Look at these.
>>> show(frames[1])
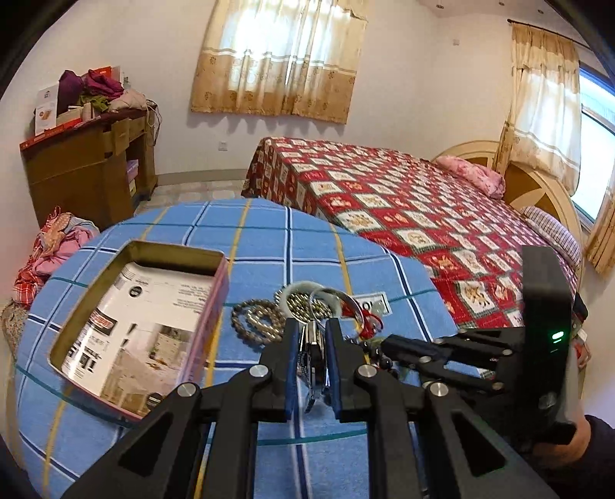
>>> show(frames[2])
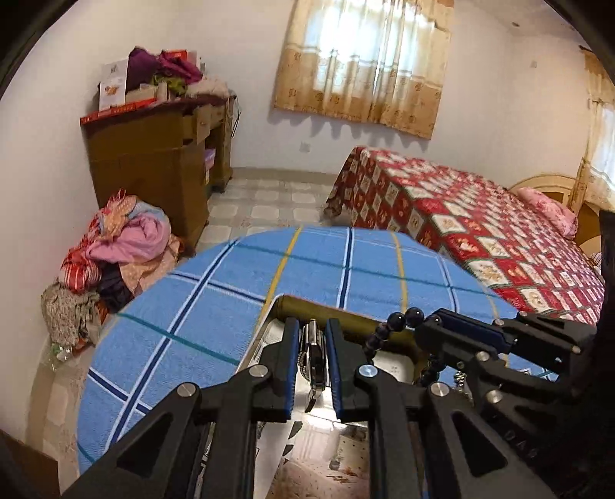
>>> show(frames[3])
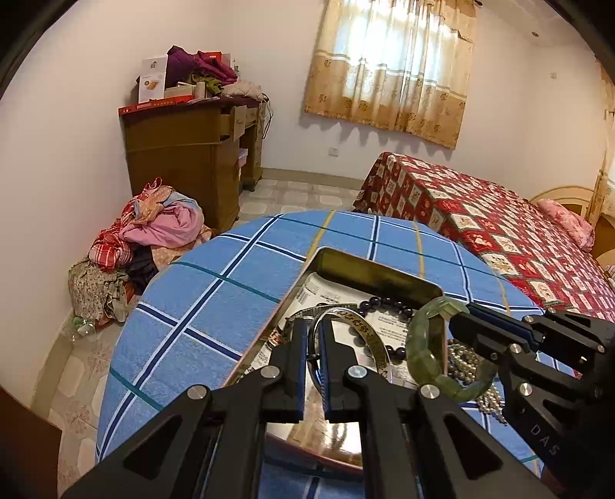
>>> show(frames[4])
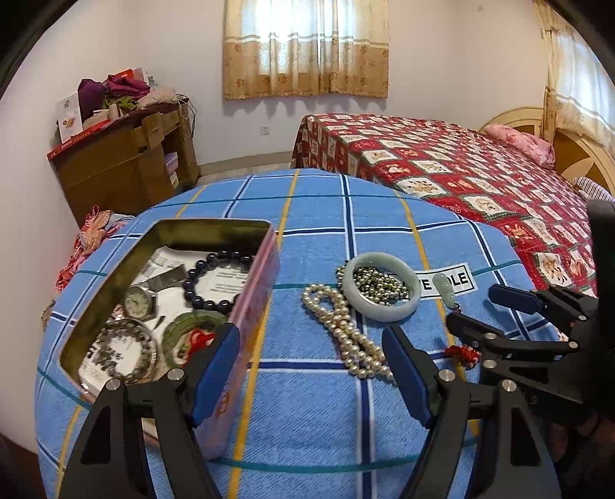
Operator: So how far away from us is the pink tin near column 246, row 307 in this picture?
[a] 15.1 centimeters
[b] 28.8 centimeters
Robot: a
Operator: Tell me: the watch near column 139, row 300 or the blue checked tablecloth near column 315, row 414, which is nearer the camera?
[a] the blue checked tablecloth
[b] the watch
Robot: a
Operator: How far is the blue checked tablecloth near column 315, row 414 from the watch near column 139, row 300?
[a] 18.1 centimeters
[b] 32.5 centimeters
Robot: a
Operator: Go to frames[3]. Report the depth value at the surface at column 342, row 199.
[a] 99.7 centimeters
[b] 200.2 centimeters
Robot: b
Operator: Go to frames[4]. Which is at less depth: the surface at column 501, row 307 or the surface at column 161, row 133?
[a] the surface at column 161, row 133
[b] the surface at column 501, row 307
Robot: b
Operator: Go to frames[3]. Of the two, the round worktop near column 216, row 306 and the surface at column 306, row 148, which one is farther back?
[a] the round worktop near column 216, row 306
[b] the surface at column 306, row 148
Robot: b
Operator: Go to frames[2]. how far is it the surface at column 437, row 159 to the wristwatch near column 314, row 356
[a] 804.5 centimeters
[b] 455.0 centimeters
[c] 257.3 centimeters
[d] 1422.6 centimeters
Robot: c
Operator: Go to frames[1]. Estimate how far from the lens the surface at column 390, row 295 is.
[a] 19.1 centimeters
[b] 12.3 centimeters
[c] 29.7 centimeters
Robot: c
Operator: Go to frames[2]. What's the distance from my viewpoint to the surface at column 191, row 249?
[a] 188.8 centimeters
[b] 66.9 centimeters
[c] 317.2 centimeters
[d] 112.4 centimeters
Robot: d
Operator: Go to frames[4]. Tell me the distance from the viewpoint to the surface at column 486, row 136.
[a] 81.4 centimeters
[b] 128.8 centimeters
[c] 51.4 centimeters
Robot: b
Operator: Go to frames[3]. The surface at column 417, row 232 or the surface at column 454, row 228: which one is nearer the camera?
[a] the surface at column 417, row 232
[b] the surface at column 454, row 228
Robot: a
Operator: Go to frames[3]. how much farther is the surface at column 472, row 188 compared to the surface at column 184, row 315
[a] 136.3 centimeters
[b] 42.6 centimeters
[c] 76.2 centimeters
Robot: c
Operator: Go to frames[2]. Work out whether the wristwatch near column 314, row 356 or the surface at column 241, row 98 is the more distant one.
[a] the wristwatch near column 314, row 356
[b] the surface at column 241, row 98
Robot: b
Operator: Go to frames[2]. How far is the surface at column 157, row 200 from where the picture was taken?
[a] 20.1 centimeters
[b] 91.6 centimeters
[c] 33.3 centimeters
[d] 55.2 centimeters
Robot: b
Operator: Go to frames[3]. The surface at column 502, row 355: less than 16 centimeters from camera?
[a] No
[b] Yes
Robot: b
